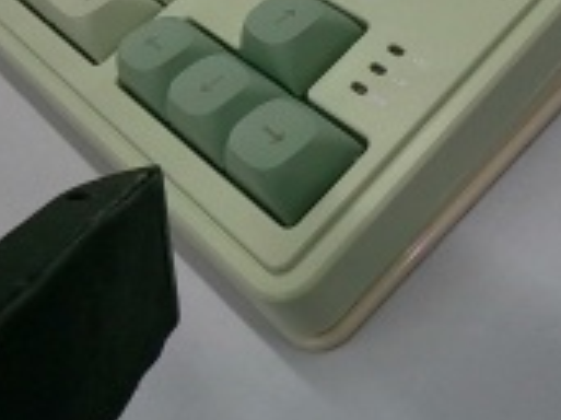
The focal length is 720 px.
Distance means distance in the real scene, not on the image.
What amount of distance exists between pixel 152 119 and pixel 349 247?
0.158 feet

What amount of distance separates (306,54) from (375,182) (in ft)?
0.095

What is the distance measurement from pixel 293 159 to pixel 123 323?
0.042m

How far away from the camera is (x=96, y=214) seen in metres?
0.082

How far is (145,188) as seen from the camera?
0.088 meters

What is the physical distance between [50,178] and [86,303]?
103 mm

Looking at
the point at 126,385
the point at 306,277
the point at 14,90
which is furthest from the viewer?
the point at 14,90

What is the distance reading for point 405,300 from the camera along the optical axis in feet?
0.421

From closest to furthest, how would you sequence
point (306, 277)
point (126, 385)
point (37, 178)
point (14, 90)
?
point (126, 385)
point (306, 277)
point (37, 178)
point (14, 90)

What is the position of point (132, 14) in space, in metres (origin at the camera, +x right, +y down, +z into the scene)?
(-0.030, -0.042, 0.158)

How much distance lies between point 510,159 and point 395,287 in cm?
3.3

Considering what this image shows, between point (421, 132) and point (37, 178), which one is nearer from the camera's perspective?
point (421, 132)

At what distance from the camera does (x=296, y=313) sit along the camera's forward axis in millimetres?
120

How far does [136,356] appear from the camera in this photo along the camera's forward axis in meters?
0.088

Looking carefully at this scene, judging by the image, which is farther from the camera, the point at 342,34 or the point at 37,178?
the point at 37,178

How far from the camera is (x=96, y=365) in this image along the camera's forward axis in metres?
0.081

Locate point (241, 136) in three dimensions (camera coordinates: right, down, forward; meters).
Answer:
(-0.006, -0.012, 0.122)

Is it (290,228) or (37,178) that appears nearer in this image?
(290,228)

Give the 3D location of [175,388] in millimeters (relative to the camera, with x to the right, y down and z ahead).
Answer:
(-18, 31, 137)

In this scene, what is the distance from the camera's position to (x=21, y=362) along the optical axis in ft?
0.229

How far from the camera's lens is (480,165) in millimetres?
128

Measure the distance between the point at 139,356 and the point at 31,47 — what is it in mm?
101

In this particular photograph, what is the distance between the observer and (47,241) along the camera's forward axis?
0.255 feet
